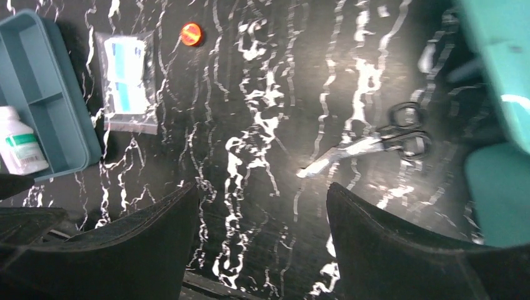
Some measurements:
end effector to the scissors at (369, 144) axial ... 11.3 centimetres.
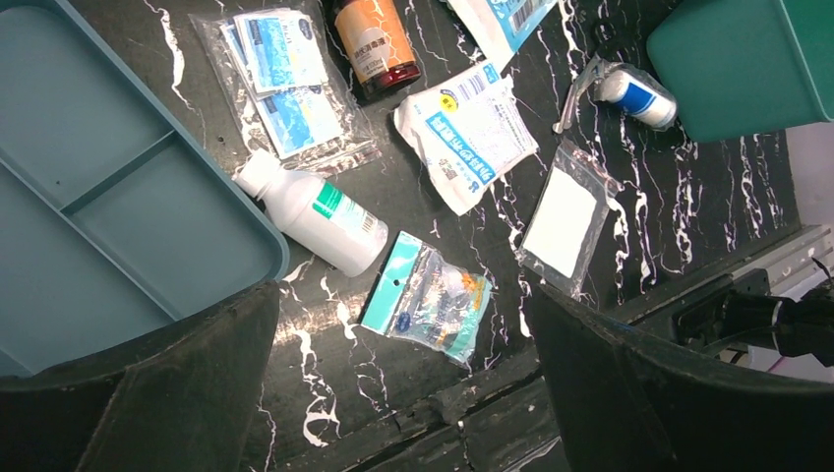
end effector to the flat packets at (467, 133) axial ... 20.5 centimetres.
